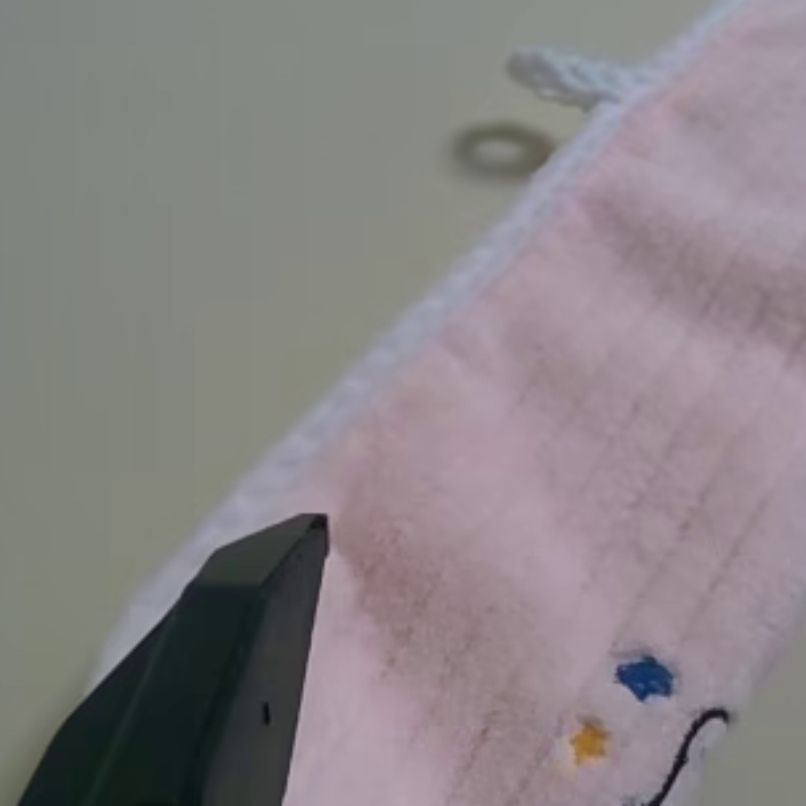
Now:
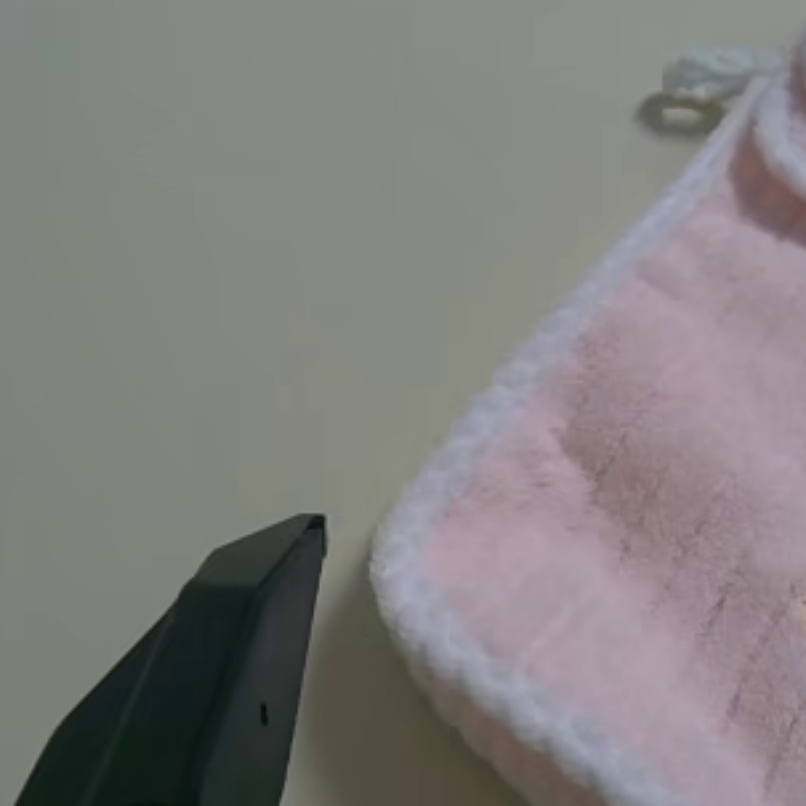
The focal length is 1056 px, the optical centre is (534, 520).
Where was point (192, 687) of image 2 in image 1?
on the gripper
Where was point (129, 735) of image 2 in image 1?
on the gripper
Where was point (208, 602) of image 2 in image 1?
on the gripper
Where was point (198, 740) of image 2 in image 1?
on the gripper
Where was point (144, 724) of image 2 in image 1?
on the gripper
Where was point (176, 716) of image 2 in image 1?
on the gripper
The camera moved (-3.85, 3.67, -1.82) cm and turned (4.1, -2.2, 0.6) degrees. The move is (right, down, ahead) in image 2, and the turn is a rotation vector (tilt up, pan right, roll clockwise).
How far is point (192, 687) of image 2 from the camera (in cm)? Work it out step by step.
Match in image 1: it moves with the camera, so can't triangulate
Depth by eye ~ 8.8 cm
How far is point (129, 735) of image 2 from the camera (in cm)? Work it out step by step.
Match in image 1: it moves with the camera, so can't triangulate
Depth by eye ~ 8.2 cm
